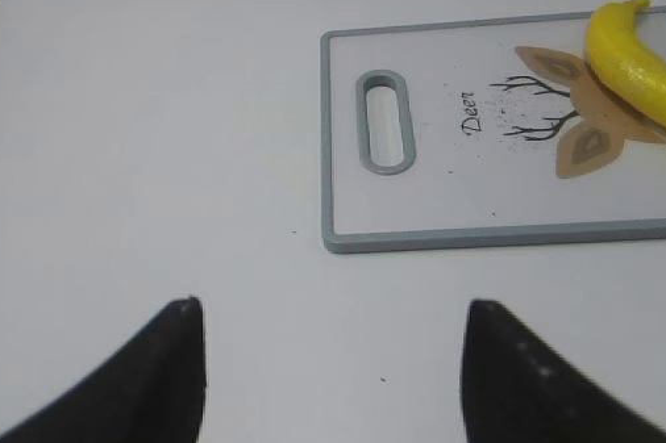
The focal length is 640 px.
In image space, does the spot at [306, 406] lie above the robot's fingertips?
No.
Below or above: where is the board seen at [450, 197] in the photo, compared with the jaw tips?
In the photo, the board seen at [450, 197] is above the jaw tips.
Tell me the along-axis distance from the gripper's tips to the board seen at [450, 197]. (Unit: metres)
Ignoring sideways offset, the board seen at [450, 197] is ahead of the fingertips along the gripper's axis by 0.298 metres.
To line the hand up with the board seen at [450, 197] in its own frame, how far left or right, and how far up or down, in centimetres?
In the tool frame, pointing the fingers straight at the board seen at [450, 197] calls for a shift of 8.2 centimetres right and 9.2 centimetres down.
